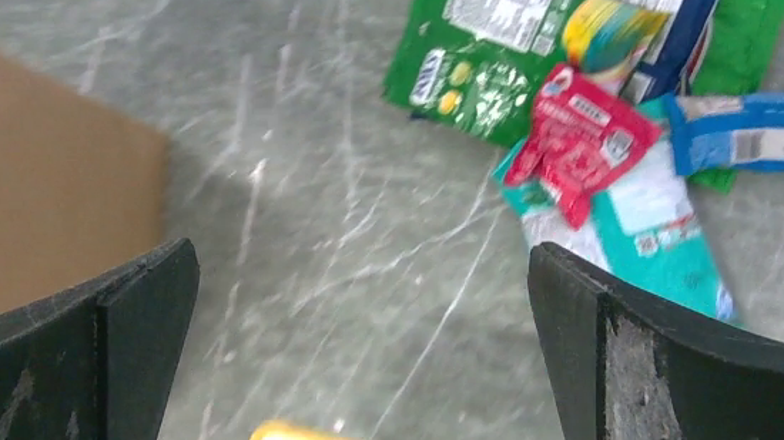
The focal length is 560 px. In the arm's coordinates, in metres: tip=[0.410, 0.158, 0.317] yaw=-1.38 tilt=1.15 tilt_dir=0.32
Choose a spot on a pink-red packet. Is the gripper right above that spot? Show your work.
Pink-red packet: pixel (588, 137)
Going straight down, the gripper lands at: (483, 299)
Gap right in the image ≈ 0.081 m
Gap up in the image ≈ 0.108 m
Image right, in the arm's axes = (cos(yaw), sin(yaw)) = (cos(-1.38), sin(-1.38)) = (0.190, -0.982)
Image up, in the arm's axes = (-sin(yaw), cos(yaw)) = (0.982, 0.190)
Move = gap right * image right + gap up * image up = 0.081 * (0.190, -0.982) + 0.108 * (0.982, 0.190) = (0.121, -0.059) m
New position = tip + move = (0.410, 0.158) + (0.121, -0.059) = (0.531, 0.099) m
Distance to move = sqrt(0.121^2 + (-0.059)^2) = 0.135 m
Lined up (within 0.02 m)? 0.135 >= 0.02, so no
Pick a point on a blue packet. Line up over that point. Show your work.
Blue packet: pixel (764, 130)
Going straight down, the gripper lands at: (483, 299)
Gap right in the image ≈ 0.202 m
Gap up in the image ≈ 0.114 m
Image right, in the arm's axes = (cos(yaw), sin(yaw)) = (cos(-1.38), sin(-1.38)) = (0.190, -0.982)
Image up, in the arm's axes = (-sin(yaw), cos(yaw)) = (0.982, 0.190)
Move = gap right * image right + gap up * image up = 0.202 * (0.190, -0.982) + 0.114 * (0.982, 0.190) = (0.150, -0.177) m
New position = tip + move = (0.410, 0.158) + (0.150, -0.177) = (0.560, -0.019) m
Distance to move = sqrt(0.150^2 + (-0.177)^2) = 0.232 m
Lined up to begin with (within 0.02 m)? 0.232 >= 0.02, so no
